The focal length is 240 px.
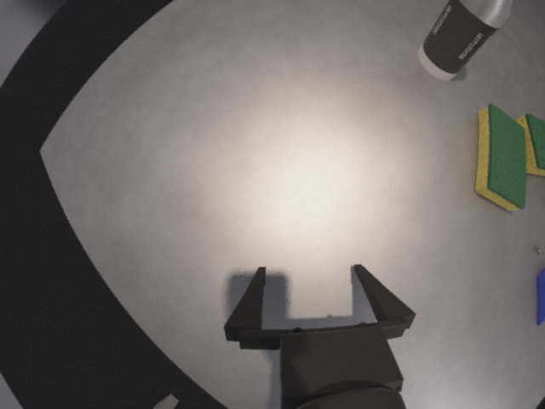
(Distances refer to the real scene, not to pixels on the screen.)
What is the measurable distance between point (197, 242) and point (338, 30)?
270 millimetres

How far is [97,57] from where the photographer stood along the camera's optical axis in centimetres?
124.8

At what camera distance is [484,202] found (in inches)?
7.14

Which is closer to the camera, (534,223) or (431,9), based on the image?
(534,223)

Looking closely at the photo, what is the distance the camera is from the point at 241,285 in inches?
7.62

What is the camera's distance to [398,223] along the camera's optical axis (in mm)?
188

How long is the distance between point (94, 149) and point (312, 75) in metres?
0.256

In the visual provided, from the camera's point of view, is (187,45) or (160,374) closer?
(187,45)

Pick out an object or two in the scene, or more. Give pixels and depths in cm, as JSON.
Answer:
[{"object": "sponge", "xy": [501, 158], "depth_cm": 15.9}, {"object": "bottle", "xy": [461, 34], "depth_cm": 13.0}]

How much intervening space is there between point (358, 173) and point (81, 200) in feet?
0.977

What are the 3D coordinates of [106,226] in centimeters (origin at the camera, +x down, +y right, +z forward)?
(2.3, -17.6, 21.1)

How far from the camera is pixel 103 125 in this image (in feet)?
0.741

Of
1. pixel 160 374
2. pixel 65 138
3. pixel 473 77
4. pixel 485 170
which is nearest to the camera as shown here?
pixel 485 170

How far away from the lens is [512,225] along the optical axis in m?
0.174

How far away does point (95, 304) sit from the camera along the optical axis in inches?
40.59

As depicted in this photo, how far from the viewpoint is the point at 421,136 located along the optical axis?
0.195m

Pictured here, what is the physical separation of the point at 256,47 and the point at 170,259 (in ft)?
0.761

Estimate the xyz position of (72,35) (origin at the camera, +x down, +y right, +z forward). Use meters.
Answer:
(-1.695, -2.002, 1.365)
